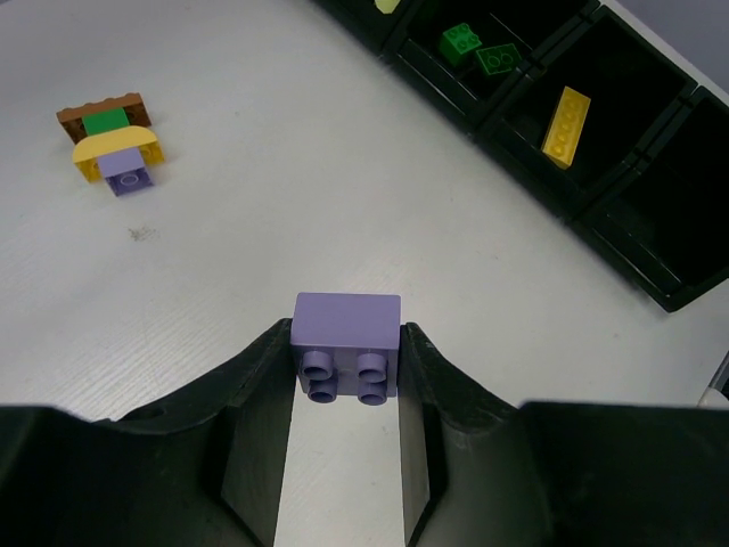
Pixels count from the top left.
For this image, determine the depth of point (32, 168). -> Around 352 mm.
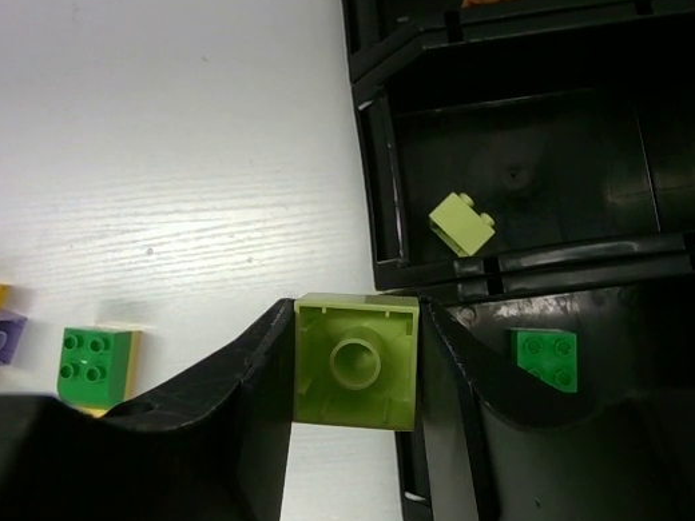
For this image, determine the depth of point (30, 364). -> Around 334 mm.
